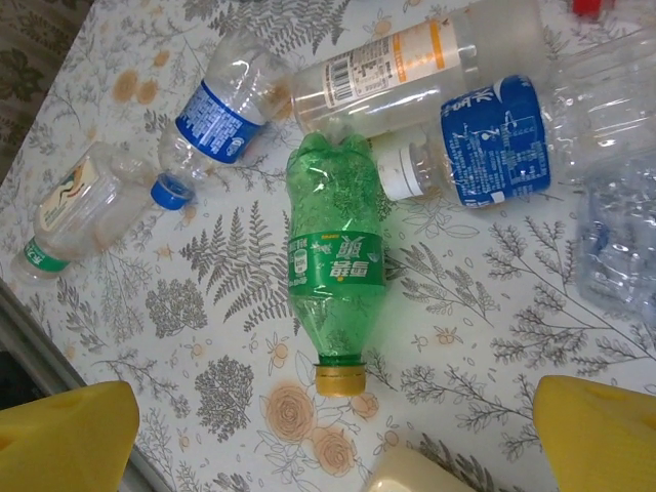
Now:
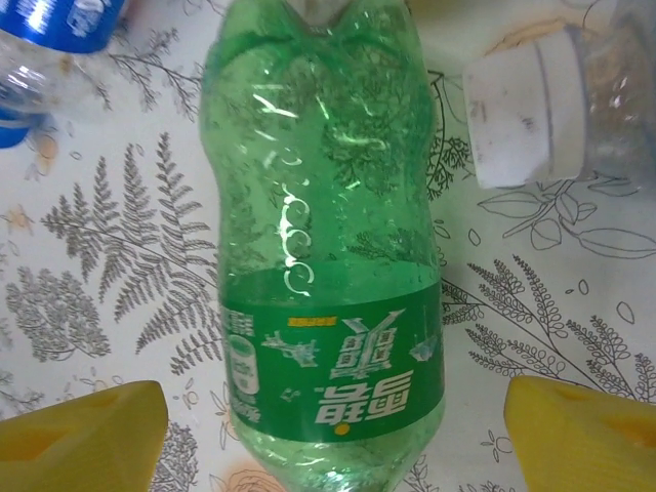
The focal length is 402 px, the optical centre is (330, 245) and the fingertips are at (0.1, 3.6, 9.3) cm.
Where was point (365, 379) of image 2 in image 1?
[349, 259]
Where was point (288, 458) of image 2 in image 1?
[318, 296]
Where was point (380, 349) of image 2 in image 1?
[355, 249]
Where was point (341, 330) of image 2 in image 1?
[340, 239]
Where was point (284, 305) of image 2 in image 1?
[319, 231]
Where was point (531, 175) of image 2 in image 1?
[401, 189]
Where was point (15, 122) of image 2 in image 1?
[183, 196]
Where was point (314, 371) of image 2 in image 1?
[330, 255]
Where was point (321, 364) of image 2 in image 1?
[332, 252]
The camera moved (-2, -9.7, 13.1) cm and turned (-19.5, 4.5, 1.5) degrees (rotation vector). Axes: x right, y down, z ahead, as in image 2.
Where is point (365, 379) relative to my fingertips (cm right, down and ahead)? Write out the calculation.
Match in image 1: (349, 259)
Lens distortion: small
With the camera's turn undone = (349, 259) rotated by (19.5, -4.5, -1.5) degrees = (316, 118)
Shift in y = 118 - 379 = -261 px
Pixels from centre = 118 - 245 = -127 px
Depth = (focal length · move down - pixels from centre · move ahead) / shift = (402 · (-9.7) - (-127) · 13.1) / (-261) = (-3899.4 - (-1663.7)) / (-261) = -2235.7 / (-261) = 8.6 cm
Right of the camera = (x - centre x) · depth / focal length = (365 - 330) · 8.6 / 402 = 0.7 cm
Down from the camera = (y - centre y) · depth / focal length = (379 - 245) · 8.6 / 402 = 2.9 cm
From the fingertips = (right, down, depth) - fingertips = (0.7, 2.9, 8.6) - (0.1, 3.6, 9.3) = (0.6, -0.7, -0.7) cm
Between the fingers? yes
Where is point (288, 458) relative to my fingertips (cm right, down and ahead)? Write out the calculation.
Match in image 1: (318, 296)
Lens distortion: small
With the camera's turn undone = (318, 296) rotated by (19.5, -4.5, -1.5) degrees = (285, 158)
Shift in y = 158 - 458 = -300 px
Pixels from centre = 158 - 245 = -87 px
Depth = (focal length · move down - pixels from centre · move ahead) / shift = (402 · (-9.7) - (-87) · 13.1) / (-300) = (-3899.4 - (-1139.7)) / (-300) = -2759.7 / (-300) = 9.2 cm
Right of the camera = (x - centre x) · depth / focal length = (288 - 330) · 9.2 / 402 = -1.0 cm
Down from the camera = (y - centre y) · depth / focal length = (458 - 245) · 9.2 / 402 = 4.9 cm
From the fingertips = (right, down, depth) - fingertips = (-1.0, 4.9, 9.2) - (0.1, 3.6, 9.3) = (-1.1, 1.3, -0.1) cm
Between the fingers? maybe
